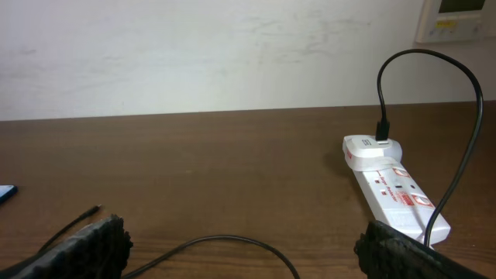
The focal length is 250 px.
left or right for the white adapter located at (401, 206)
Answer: right
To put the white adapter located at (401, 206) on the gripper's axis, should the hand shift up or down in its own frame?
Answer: down
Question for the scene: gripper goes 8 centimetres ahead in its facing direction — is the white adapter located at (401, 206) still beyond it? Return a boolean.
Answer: true
